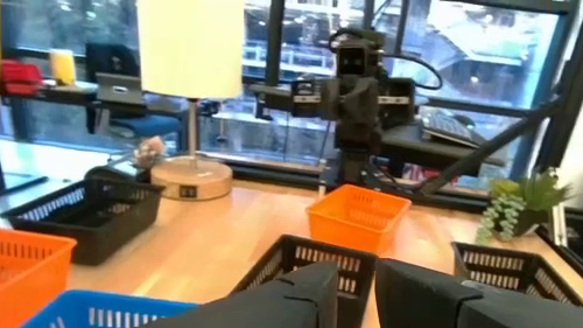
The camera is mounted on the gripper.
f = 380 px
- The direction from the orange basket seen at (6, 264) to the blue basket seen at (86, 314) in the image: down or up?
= down
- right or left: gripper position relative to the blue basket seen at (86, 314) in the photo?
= right
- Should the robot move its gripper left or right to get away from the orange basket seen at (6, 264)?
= right
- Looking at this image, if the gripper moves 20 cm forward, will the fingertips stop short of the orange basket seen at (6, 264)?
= yep
